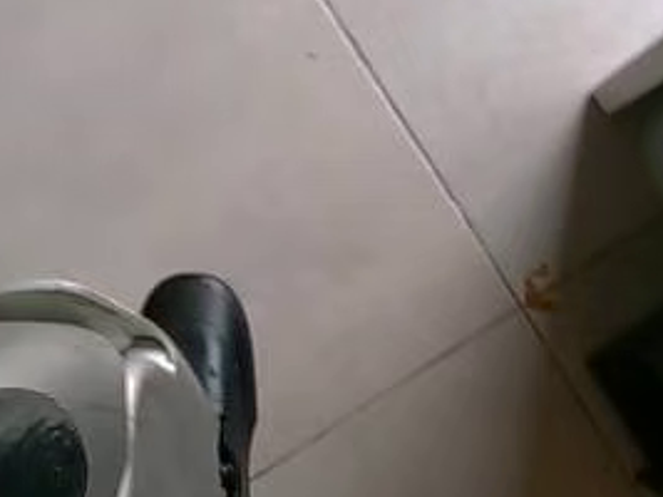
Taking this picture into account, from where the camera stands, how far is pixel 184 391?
0.354 meters

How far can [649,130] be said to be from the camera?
2.022ft

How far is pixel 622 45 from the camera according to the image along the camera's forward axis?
654mm

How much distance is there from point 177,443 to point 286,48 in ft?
1.225

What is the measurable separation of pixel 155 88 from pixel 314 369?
0.206 metres

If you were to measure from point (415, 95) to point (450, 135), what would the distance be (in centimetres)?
3.4

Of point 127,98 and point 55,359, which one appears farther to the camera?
point 127,98

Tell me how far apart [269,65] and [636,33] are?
23.4 centimetres

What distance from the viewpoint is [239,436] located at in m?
0.601

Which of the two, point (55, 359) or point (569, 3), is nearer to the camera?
point (55, 359)

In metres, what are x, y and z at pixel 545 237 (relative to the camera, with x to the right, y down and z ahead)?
(0.137, -0.006, 0.650)

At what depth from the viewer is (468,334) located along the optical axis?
0.648m

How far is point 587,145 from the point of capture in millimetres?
652

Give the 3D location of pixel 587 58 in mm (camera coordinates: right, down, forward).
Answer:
(162, -119, 654)

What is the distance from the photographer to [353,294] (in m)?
0.648

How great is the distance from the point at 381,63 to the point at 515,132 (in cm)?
9.6

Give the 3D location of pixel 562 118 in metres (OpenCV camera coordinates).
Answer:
(0.147, -0.081, 0.652)

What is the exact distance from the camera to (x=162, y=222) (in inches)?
25.46

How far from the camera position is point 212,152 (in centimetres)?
64.9

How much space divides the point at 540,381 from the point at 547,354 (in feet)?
0.060

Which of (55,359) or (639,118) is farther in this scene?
(639,118)
